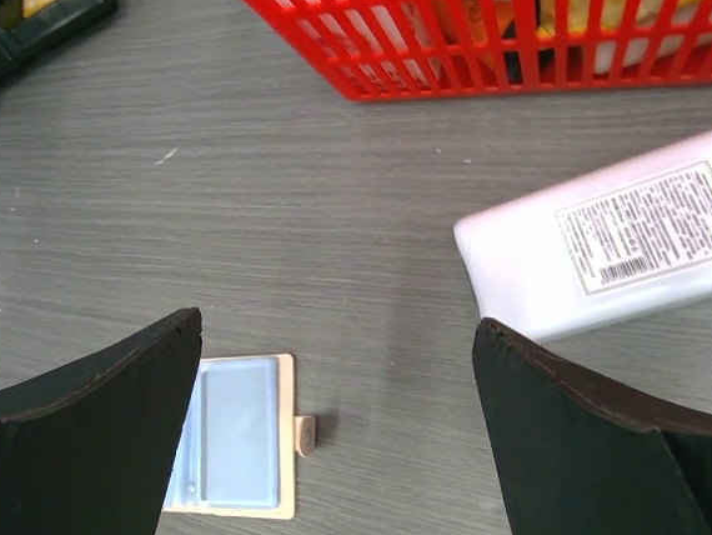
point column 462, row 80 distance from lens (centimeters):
30.7
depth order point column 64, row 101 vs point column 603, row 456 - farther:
point column 64, row 101
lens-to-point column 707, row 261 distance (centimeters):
22.2
